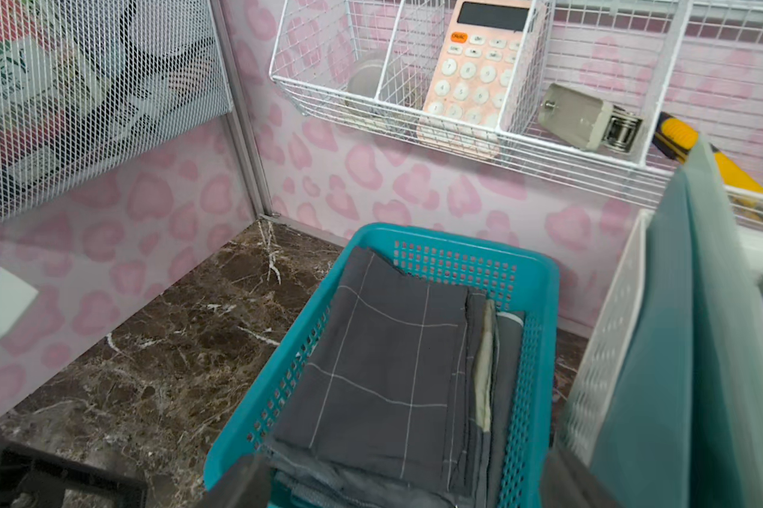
Which way must you shift to be aligned with the folded dark grey pillowcase at x=385, y=384: left or right?

left

Please estimate how far the folded dark grey pillowcase at x=385, y=384 lies ahead of the gripper tips along its pointing axis.

around 249 millimeters

